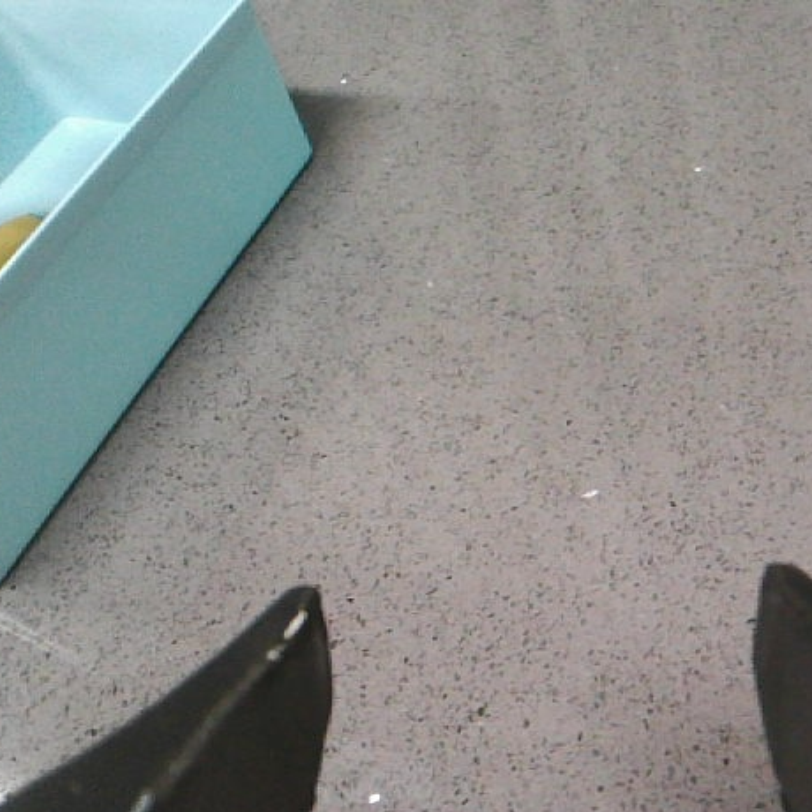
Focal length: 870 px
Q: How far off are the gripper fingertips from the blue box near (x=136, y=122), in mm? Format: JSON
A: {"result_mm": 374}
